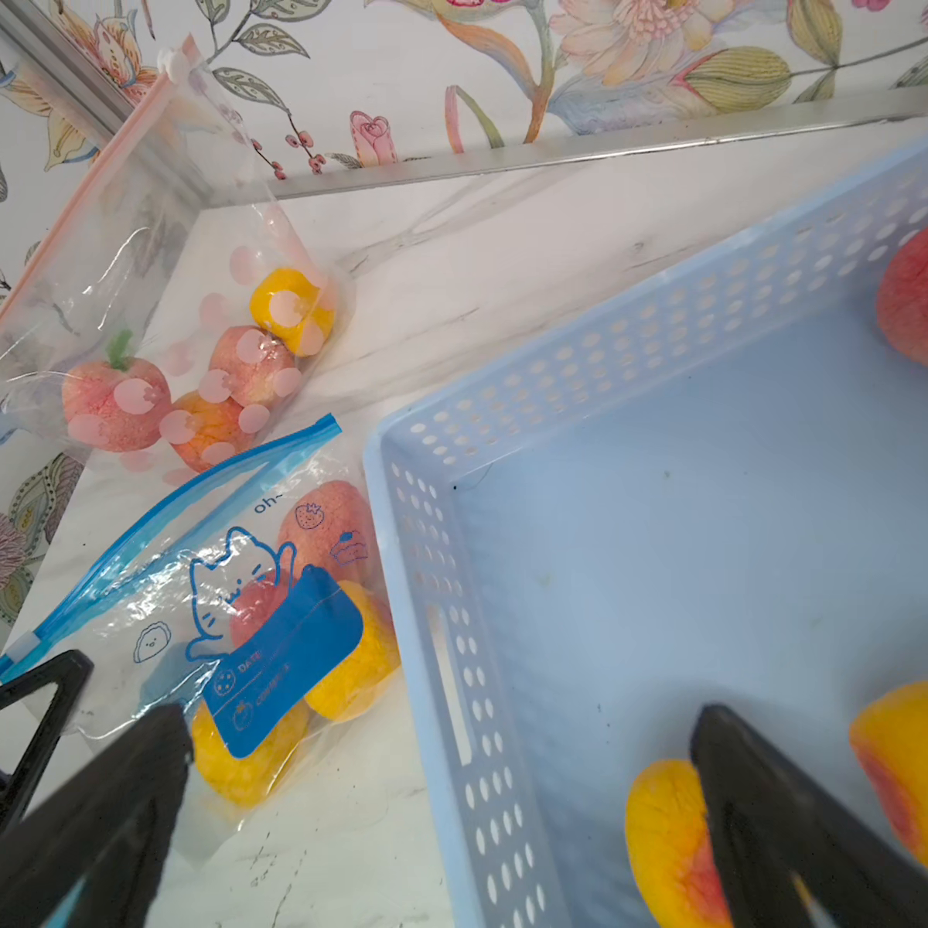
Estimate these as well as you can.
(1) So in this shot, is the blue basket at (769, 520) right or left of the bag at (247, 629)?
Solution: right
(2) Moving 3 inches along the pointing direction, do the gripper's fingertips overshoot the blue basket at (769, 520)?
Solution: no
